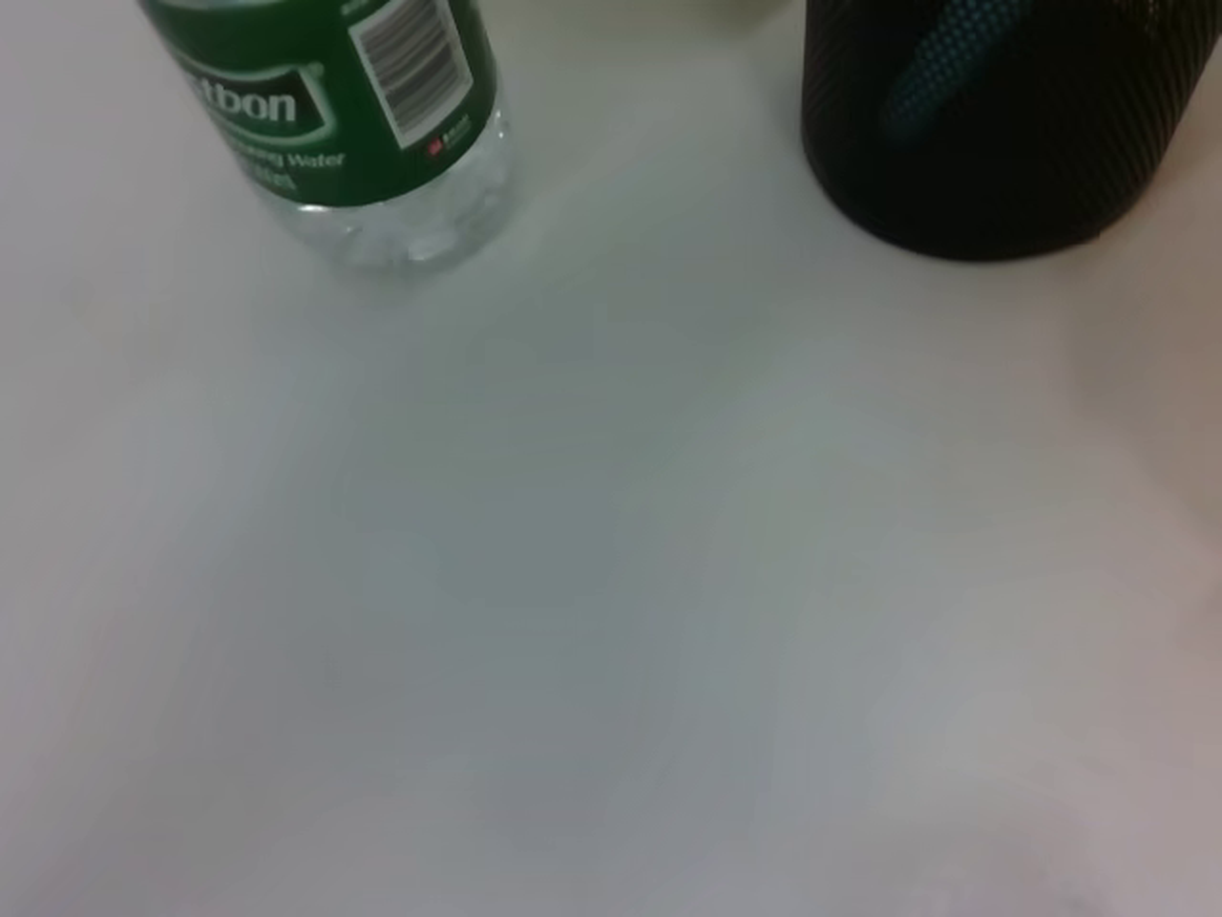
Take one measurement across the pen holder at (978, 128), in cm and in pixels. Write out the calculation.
Real span ≈ 7.4 cm
Edges: (802, 129), (1173, 129)
Span in pixels = 1173 - 802 = 371 px
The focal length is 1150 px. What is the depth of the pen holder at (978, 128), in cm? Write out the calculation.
Depth = focal length × real span / span in pixels = 1150 × 7.4 / 371 = 22.9 cm
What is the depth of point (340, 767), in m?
0.221
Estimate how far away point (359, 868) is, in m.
0.213
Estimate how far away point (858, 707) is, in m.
0.214
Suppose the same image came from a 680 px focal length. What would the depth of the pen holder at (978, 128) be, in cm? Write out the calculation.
Depth = focal length × real span / span in pixels = 680 × 7.4 / 371 = 13.6 cm
